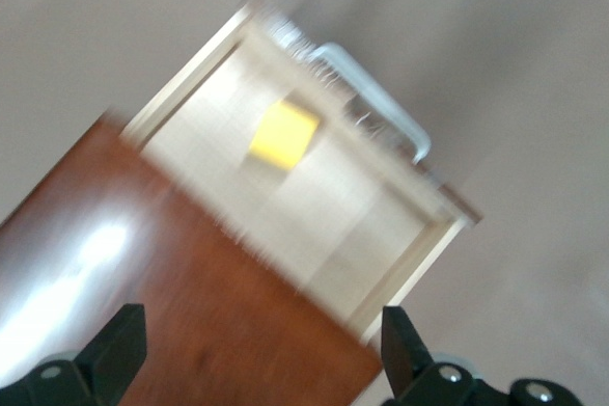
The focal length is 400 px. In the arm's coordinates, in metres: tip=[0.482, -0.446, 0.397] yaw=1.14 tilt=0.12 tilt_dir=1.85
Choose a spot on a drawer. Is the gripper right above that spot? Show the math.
Drawer: at (353, 222)
Where the gripper would land: (257, 226)
Error right in the image ≈ 0.111 m
Error up in the image ≈ 0.002 m
Image right, in the arm's axes = (cos(yaw), sin(yaw)) = (cos(1.14), sin(1.14)) = (0.418, 0.909)
Image up, in the arm's axes = (-sin(yaw), cos(yaw)) = (-0.909, 0.418)
Move = error right × image right + error up × image up = 0.111 × (0.418, 0.909) + 0.002 × (-0.909, 0.418) = (0.045, 0.102) m
New position = tip + move = (0.482, -0.446) + (0.045, 0.102) = (0.527, -0.344) m
Length of the move = √(0.045² + 0.102²) = 0.111 m
Lined up (within 0.02 m)? 0.111 ≥ 0.02, so no
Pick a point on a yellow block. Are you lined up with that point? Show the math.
Yellow block: at (286, 129)
Where the gripper would land: (257, 226)
Error right in the image ≈ 0.032 m
Error up in the image ≈ 0.106 m
Image right, in the arm's axes = (cos(yaw), sin(yaw)) = (cos(1.14), sin(1.14)) = (0.418, 0.909)
Image up, in the arm's axes = (-sin(yaw), cos(yaw)) = (-0.909, 0.418)
Move = error right × image right + error up × image up = 0.032 × (0.418, 0.909) + 0.106 × (-0.909, 0.418) = (-0.083, 0.073) m
New position = tip + move = (0.482, -0.446) + (-0.083, 0.073) = (0.399, -0.373) m
Length of the move = √((-0.083)² + 0.073²) = 0.111 m
Lined up (within 0.02 m)? 0.111 ≥ 0.02, so no
